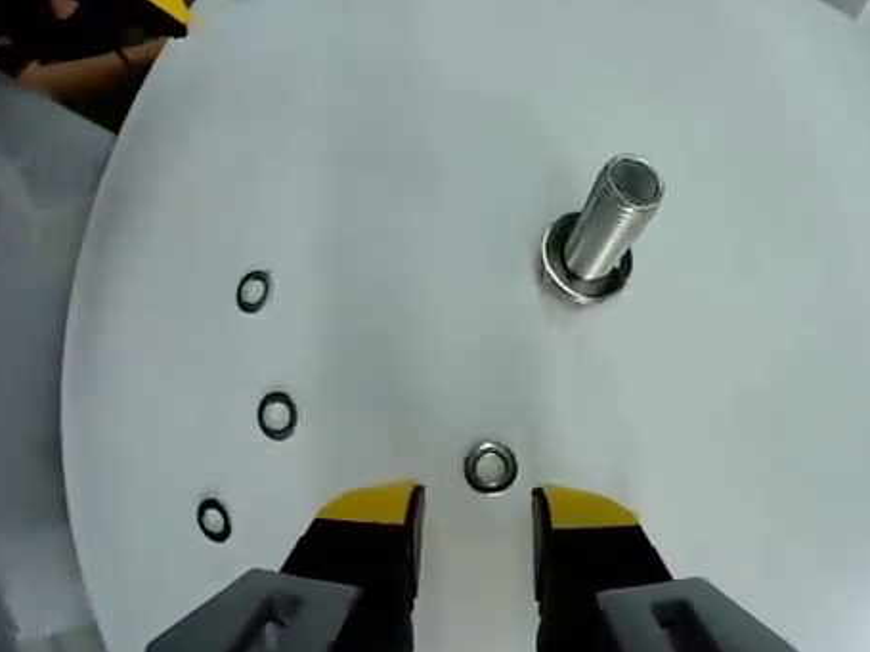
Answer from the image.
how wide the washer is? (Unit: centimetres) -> Around 1.9 cm.
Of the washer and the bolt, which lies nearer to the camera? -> The bolt.
